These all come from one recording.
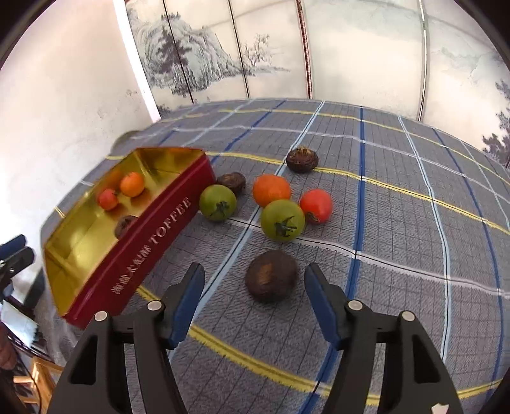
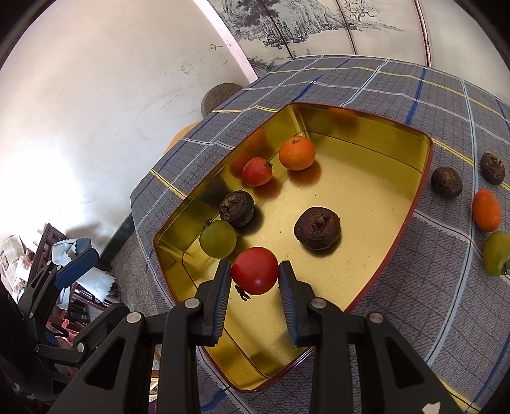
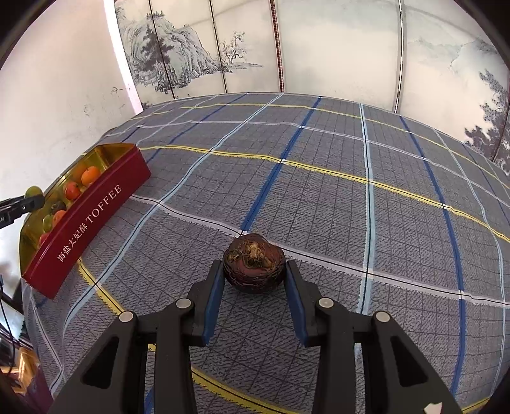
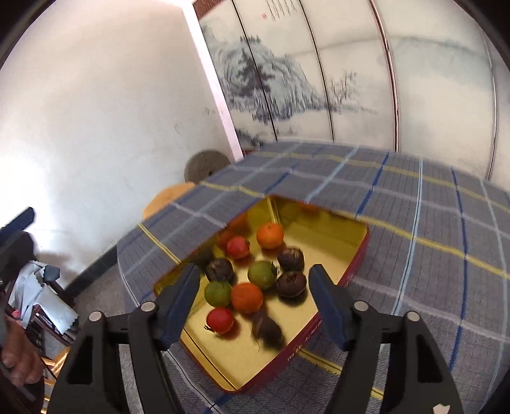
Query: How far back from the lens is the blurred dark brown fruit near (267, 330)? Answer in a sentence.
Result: Looking through the camera, the blurred dark brown fruit near (267, 330) is about 0.193 m away.
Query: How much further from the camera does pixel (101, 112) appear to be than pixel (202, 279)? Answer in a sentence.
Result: Depth-wise, pixel (101, 112) exceeds pixel (202, 279) by 0.733 m.
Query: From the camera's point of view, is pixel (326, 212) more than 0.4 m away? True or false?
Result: False.
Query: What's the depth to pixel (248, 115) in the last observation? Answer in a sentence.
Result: From where the picture was taken, pixel (248, 115) in the last observation is about 1.500 m away.
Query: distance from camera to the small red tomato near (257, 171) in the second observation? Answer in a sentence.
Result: By my estimate, the small red tomato near (257, 171) in the second observation is 0.207 m from the camera.
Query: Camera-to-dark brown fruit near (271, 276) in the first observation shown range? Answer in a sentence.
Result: Measured from the camera, the dark brown fruit near (271, 276) in the first observation shown is 0.127 m away.
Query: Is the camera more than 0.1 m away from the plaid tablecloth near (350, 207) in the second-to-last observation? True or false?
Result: True.
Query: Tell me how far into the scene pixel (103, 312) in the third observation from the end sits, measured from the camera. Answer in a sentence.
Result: Pixel (103, 312) in the third observation from the end lies at roughly 0.091 m from the camera.
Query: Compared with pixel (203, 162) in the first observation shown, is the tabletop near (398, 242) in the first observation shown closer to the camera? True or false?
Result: True.
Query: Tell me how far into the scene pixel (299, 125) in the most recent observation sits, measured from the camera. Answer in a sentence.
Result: Pixel (299, 125) in the most recent observation is at a depth of 1.236 m.
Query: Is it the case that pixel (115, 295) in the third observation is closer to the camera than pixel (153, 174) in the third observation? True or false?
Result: True.
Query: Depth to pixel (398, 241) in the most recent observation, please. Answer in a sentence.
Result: Relative to the camera, pixel (398, 241) in the most recent observation sits at a depth of 0.228 m.
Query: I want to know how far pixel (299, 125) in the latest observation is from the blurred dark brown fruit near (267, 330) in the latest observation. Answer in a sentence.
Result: The distance of pixel (299, 125) in the latest observation from the blurred dark brown fruit near (267, 330) in the latest observation is about 1.323 m.
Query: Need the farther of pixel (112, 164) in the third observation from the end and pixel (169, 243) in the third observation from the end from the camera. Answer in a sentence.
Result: Of pixel (112, 164) in the third observation from the end and pixel (169, 243) in the third observation from the end, the one with the larger depth is pixel (112, 164) in the third observation from the end.
